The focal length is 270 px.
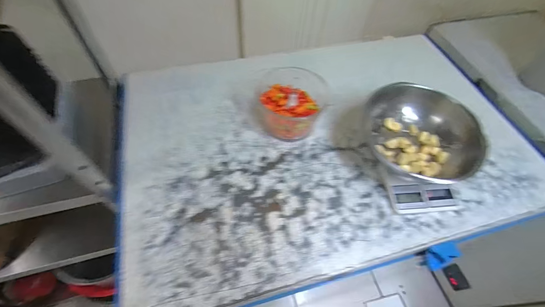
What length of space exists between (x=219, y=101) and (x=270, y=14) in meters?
0.437

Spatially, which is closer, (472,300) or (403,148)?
(403,148)

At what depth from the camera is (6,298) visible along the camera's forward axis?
3.670 feet

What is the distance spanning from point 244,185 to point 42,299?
109.4cm

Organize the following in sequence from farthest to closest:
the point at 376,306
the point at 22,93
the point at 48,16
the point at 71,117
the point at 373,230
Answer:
the point at 376,306 > the point at 48,16 > the point at 71,117 > the point at 373,230 > the point at 22,93

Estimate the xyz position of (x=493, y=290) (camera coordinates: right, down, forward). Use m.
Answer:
(0.828, 0.515, 1.016)

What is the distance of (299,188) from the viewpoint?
2.048 feet

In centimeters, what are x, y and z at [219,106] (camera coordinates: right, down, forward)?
(-14.7, -13.0, 75.0)

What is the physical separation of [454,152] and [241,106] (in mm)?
540

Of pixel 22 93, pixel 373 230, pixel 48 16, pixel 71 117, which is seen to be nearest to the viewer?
pixel 22 93

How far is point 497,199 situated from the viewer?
0.631 m

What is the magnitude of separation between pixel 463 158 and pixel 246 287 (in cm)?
54.8

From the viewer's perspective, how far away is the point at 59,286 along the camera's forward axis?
111.0cm

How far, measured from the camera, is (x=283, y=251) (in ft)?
1.793

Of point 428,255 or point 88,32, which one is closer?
point 428,255

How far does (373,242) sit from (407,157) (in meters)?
0.210

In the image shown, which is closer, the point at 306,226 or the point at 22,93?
the point at 22,93

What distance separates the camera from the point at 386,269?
1304 millimetres

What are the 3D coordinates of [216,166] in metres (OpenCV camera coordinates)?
(-0.132, 0.032, 0.646)

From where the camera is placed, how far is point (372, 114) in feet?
2.117

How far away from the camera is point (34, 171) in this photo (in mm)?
526

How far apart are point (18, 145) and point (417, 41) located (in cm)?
118.5

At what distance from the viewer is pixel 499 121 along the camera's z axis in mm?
757
